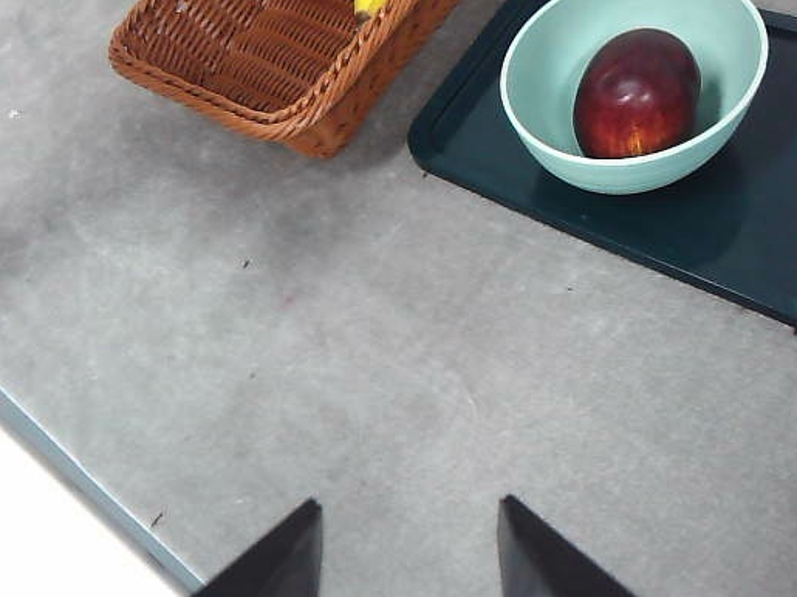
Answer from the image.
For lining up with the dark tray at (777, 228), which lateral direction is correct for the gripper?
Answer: right
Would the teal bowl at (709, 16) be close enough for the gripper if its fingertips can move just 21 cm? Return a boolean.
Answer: false
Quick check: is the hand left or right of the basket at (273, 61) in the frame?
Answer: right
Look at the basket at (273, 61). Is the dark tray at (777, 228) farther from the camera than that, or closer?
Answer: closer
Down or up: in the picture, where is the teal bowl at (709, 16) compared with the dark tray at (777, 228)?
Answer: up
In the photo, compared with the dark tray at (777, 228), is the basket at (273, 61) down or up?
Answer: up
